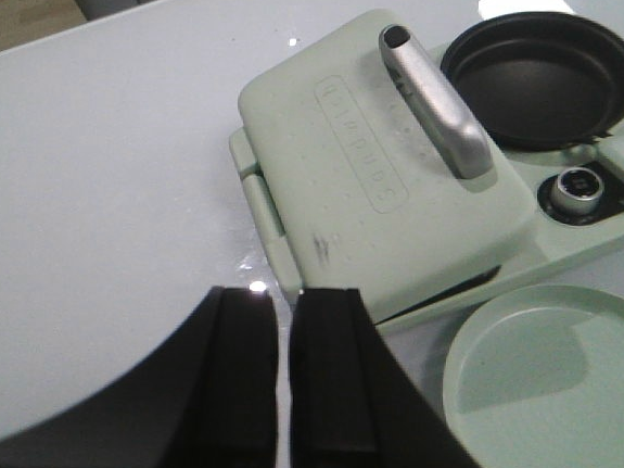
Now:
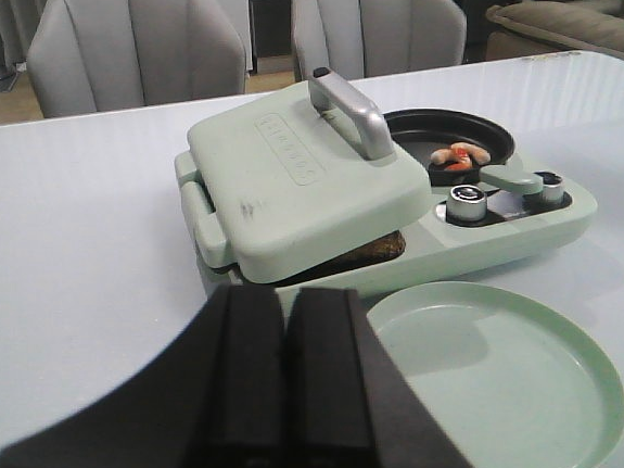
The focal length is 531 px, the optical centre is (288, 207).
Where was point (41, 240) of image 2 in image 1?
[109, 218]
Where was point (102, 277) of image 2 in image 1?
[177, 268]
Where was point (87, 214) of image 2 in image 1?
[146, 177]
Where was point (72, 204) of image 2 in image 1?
[128, 164]
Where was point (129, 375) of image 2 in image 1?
hidden
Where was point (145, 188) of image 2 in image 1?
[199, 133]
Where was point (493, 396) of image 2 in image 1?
[590, 430]
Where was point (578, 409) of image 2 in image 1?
out of view
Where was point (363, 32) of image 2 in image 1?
out of view
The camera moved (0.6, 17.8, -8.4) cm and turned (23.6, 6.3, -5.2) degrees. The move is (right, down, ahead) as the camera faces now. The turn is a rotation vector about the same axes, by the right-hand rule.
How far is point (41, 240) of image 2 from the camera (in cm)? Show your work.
In image 1: (109, 218)
Lens distortion: small
With the camera's turn undone = (109, 218) rotated by (-23.6, -6.3, 5.2) degrees = (8, 436)
Shift in y = 436 − 240 = 196 px
Pixels from centre = 436 − 207 = 229 px
Depth = (focal length × move down − pixels from centre × move ahead) ÷ shift = (531 × 17.8 − 229 × (-8.4)) ÷ 196 = (9451.8 − (-1923.6)) ÷ 196 = 11375.4 ÷ 196 = 58.0 cm
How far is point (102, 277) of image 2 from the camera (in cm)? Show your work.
In image 1: (177, 268)
Lens distortion: small
With the camera's turn undone = (177, 268) rotated by (-23.6, -6.3, 5.2) degrees = (75, 506)
Shift in y = 506 − 277 = 229 px
Pixels from centre = 506 − 207 = 299 px
Depth = (focal length × move down − pixels from centre × move ahead) ÷ shift = (531 × 17.8 − 299 × (-8.4)) ÷ 229 = (9451.8 − (-2511.6)) ÷ 229 = 11963.4 ÷ 229 = 52.2 cm
